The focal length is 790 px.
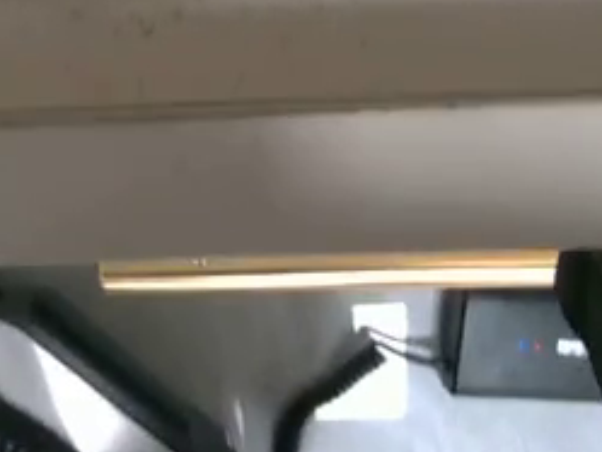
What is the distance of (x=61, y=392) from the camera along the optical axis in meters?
0.432

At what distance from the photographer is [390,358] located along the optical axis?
2.281 ft

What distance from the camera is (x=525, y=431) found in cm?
73.0

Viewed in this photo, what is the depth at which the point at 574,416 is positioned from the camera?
2.389 ft

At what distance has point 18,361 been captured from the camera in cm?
42.3

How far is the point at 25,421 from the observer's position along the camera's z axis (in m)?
0.426

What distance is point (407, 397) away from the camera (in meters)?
0.709

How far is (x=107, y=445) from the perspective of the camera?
1.450 feet

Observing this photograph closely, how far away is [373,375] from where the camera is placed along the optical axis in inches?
27.55
